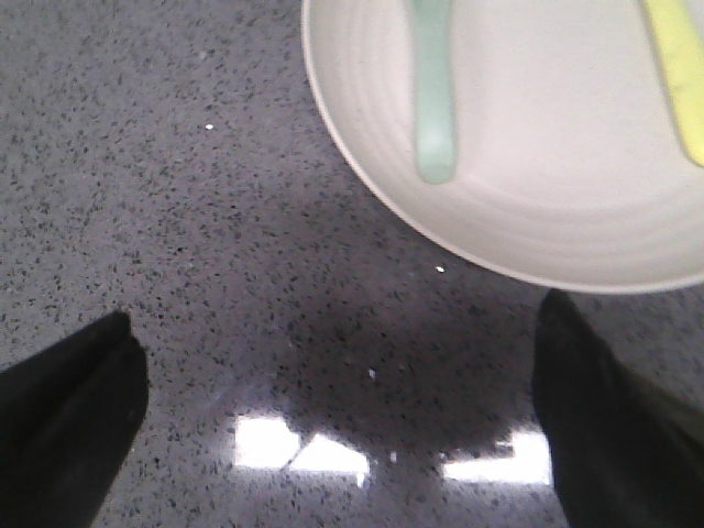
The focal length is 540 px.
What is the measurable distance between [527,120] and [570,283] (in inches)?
3.15

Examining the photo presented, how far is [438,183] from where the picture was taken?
0.24 meters

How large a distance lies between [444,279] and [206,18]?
6.96 inches

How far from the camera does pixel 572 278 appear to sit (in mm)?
206

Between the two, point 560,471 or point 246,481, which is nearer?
point 560,471

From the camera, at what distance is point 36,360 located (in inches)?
3.00

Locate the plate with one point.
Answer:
[550,210]

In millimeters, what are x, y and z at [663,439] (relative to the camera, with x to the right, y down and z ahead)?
(38, 24, 67)

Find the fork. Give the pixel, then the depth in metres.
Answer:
(680, 78), 0.230 metres

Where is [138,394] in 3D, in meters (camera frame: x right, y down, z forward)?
(-0.036, 0.026, 0.092)

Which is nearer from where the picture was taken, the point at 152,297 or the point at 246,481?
the point at 246,481

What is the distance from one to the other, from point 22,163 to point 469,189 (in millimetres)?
214

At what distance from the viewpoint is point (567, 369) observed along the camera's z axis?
3.48 inches

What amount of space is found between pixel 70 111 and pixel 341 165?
0.14 metres

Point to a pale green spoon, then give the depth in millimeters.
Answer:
(433, 87), 241 millimeters

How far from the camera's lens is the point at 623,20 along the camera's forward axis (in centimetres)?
24.7

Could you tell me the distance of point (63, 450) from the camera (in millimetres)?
72

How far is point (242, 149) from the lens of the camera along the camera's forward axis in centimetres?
25.5

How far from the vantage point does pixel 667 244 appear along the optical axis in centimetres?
21.5

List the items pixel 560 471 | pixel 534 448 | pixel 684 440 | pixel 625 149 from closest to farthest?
pixel 684 440 < pixel 560 471 < pixel 534 448 < pixel 625 149
